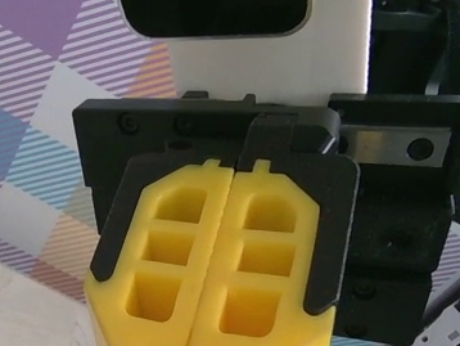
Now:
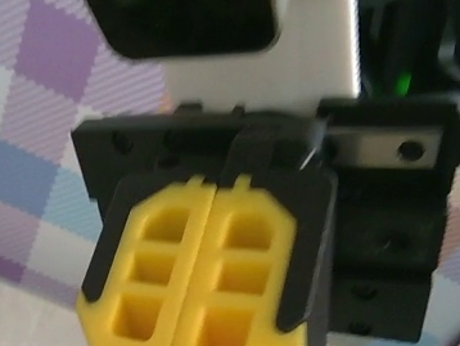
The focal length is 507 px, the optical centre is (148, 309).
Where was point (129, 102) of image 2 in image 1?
[108, 64]
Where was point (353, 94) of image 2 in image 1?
moved
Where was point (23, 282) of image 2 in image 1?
out of view
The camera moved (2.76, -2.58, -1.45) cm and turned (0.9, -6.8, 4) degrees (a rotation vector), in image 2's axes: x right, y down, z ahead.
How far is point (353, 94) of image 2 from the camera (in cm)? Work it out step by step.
Same point in image 1: it moved, so can't triangulate
Estimated depth ≈ 12.8 cm
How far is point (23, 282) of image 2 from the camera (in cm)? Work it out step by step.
Same point in image 1: out of view, so can't triangulate
Estimated depth ≈ 79.1 cm
